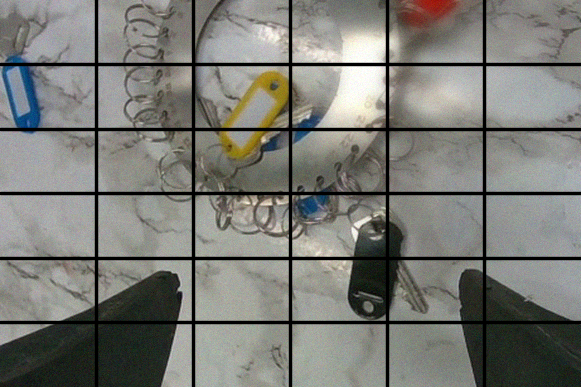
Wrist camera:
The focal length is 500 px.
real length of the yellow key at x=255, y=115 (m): 0.048
